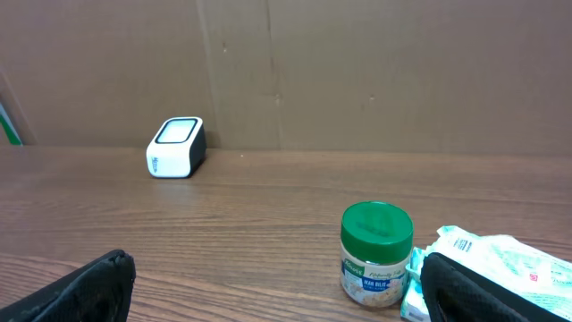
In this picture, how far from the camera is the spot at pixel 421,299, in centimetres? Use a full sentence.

Relative to the camera, the spot at pixel 421,299 sits at a depth of 25.7 centimetres.

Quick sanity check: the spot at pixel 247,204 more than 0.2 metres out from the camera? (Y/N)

Y

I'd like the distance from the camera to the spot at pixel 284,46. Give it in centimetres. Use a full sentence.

The spot at pixel 284,46 sits 56.4 centimetres from the camera.

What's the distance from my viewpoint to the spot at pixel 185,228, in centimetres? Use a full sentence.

The estimated depth of the spot at pixel 185,228 from the camera is 41.9 centimetres.

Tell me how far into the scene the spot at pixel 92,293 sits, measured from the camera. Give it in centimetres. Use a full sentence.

Looking through the camera, the spot at pixel 92,293 is about 7.5 centimetres away.

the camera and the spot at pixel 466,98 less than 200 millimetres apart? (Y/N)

N

